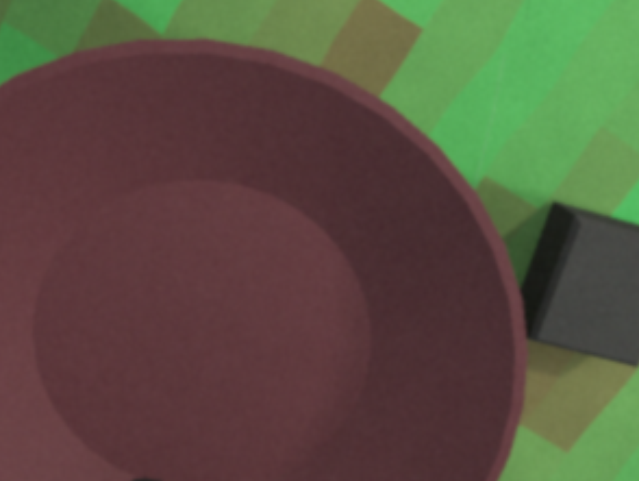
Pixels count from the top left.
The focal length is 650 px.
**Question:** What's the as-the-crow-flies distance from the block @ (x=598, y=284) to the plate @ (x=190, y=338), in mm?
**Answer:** 106 mm.

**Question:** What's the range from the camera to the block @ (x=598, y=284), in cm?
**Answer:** 16.4 cm.

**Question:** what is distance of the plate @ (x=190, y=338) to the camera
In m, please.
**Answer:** 0.178 m.

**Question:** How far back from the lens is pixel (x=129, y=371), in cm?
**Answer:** 18.0 cm.

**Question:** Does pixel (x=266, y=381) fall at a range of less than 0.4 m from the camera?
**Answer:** Yes.

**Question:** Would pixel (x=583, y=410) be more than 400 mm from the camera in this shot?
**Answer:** No.

